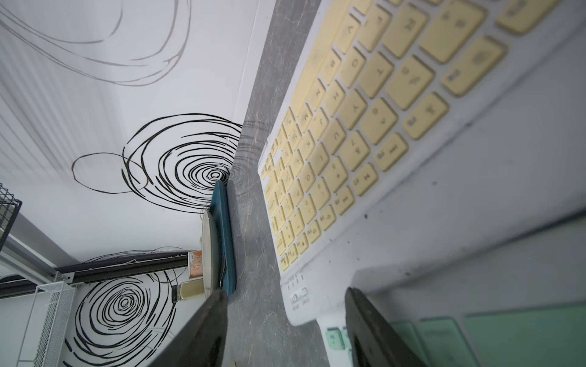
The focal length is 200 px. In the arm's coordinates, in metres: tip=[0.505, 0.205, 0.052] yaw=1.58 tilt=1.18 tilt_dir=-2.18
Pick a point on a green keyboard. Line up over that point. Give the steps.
Green keyboard: at (495, 337)
Going straight down, the gripper lands at: (345, 287)
Offset right in the picture ≈ 0.060 m
Offset up in the picture ≈ 0.006 m (measured in the arm's xy plane; from this camera angle, the point appears below the landing spot)
Picture right, in the arm's axes = (cos(yaw), sin(yaw)) = (cos(1.58), sin(1.58)) = (-0.009, 1.000)
Picture up, in the arm's axes = (-sin(yaw), cos(yaw)) = (-1.000, -0.009)
Move = offset right × picture right + offset up × picture up = 0.060 × (-0.009, 1.000) + 0.006 × (-1.000, -0.009) = (-0.007, 0.060) m
Target = tip + move = (0.505, 0.205) + (-0.007, 0.060) = (0.498, 0.265) m
Length of the move = √((-0.007)² + 0.060²) = 0.060 m
Already lined up (within 0.02 m)? 0.060 ≥ 0.02, so no
